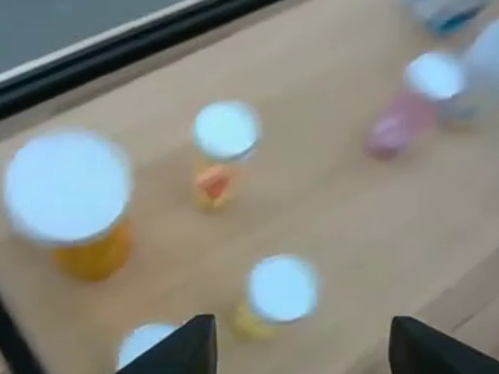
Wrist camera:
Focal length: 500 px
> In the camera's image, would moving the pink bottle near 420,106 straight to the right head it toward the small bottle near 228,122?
no
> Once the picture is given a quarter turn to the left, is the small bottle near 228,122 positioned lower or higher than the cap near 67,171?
higher
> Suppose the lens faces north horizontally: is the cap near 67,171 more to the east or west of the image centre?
west
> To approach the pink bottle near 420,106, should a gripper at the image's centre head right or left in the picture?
right
